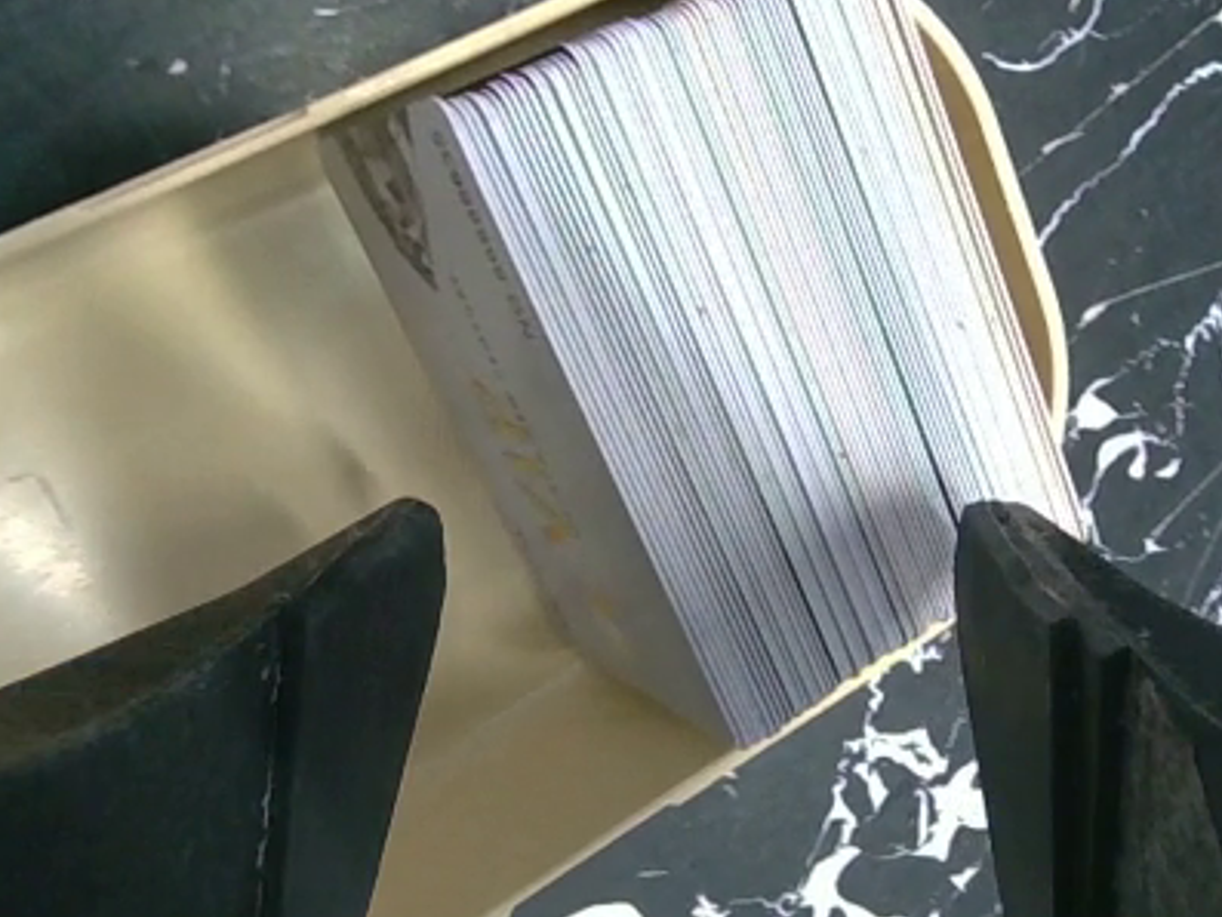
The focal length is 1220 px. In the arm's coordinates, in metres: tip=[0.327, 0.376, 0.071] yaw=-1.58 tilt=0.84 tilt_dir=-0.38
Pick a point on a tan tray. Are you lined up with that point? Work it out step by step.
Tan tray: at (60, 435)
Where the gripper would land if lowered vertically: (696, 520)
Gap right in the picture ≈ -0.073 m
Gap up in the picture ≈ 0.007 m
Picture right, in the arm's axes = (cos(yaw), sin(yaw)) = (cos(-1.58), sin(-1.58)) = (-0.009, -1.000)
Picture up, in the arm's axes = (-sin(yaw), cos(yaw)) = (1.000, -0.009)
Move = gap right × picture right + gap up × picture up = -0.073 × (-0.009, -1.000) + 0.007 × (1.000, -0.009) = (0.008, 0.073) m
Goal = tip + move = (0.327, 0.376) + (0.008, 0.073) = (0.335, 0.449) m
Distance to move = √(0.008² + 0.073²) = 0.073 m
Lined up (within 0.02 m)? 0.073 ≥ 0.02, so no
